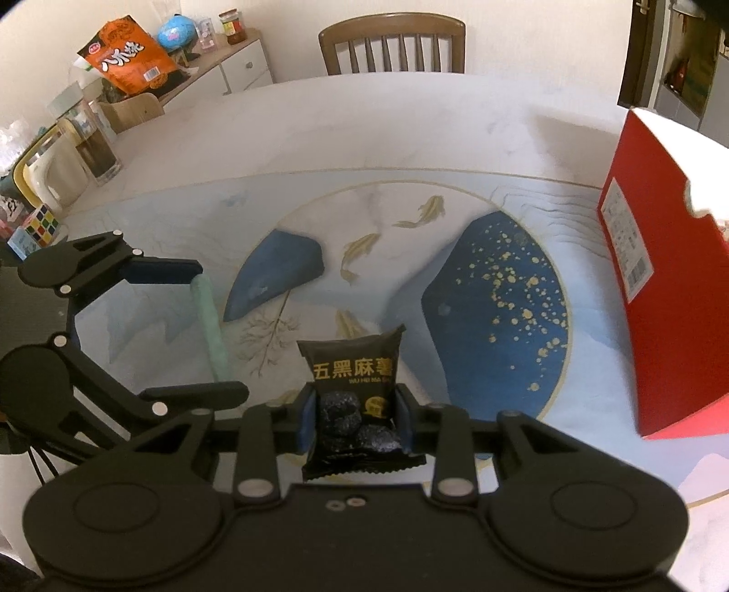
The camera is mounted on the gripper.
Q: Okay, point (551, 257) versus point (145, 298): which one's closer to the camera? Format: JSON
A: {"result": "point (551, 257)"}
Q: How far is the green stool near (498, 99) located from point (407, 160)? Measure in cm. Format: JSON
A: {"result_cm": null}
